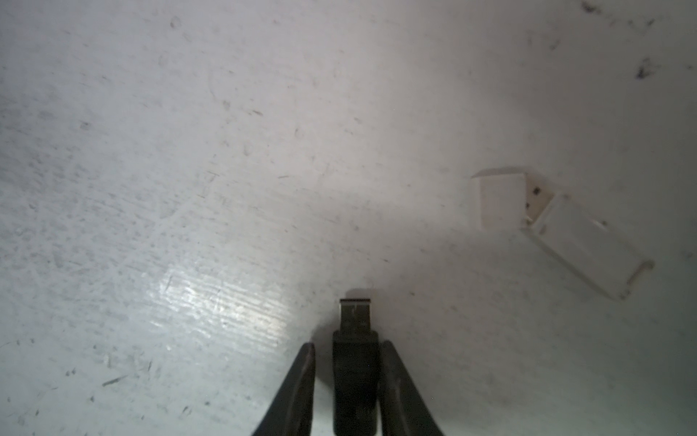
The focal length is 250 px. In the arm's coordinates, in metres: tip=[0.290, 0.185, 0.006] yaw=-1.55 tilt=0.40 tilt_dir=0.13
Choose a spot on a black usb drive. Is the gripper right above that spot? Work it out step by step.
Black usb drive: pixel (355, 362)
Spot straight below the gripper: (347, 355)
Error right in the image ≈ 0.003 m
Error up in the image ≈ 0.001 m
Image right, in the arm's axes = (cos(yaw), sin(yaw)) = (cos(-1.55), sin(-1.55)) = (0.021, -1.000)
Image up, in the arm's axes = (-sin(yaw), cos(yaw)) = (1.000, 0.021)
Move = error right × image right + error up × image up = 0.003 × (0.021, -1.000) + 0.001 × (1.000, 0.021) = (0.001, -0.003) m
Target = tip + move = (0.290, 0.185) + (0.001, -0.003) = (0.291, 0.182) m
Length of the move = √(0.001² + (-0.003)²) = 0.003 m
Lined up (within 0.02 m)? 0.003 < 0.02, so yes
